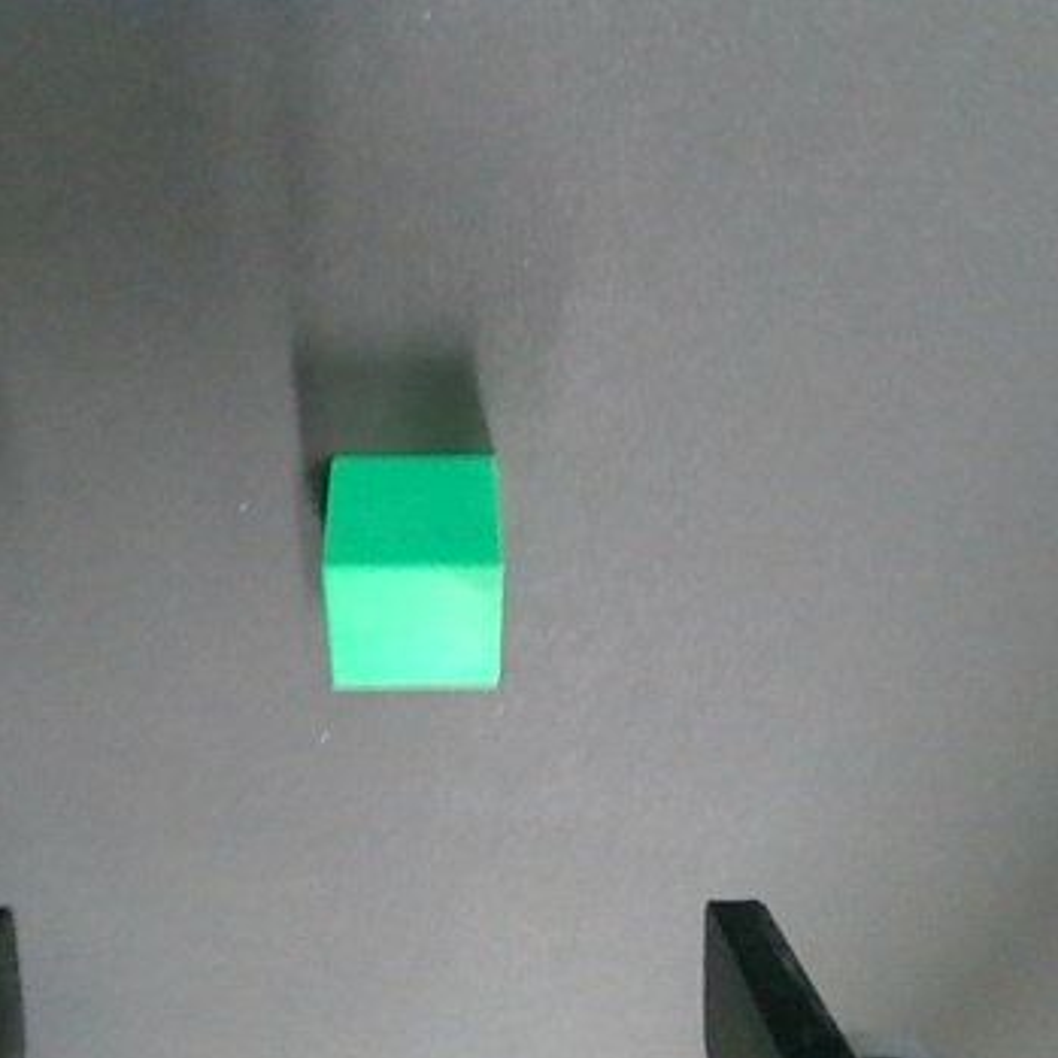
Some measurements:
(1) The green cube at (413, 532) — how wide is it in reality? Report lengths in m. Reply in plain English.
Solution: The estimated width of the green cube at (413, 532) is 0.034 m.
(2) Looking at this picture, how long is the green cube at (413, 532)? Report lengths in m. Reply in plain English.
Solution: The longest measurement of the green cube at (413, 532) is around 0.048 m.
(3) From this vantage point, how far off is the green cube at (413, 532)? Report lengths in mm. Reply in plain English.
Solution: The green cube at (413, 532) is at a depth of 229 mm.
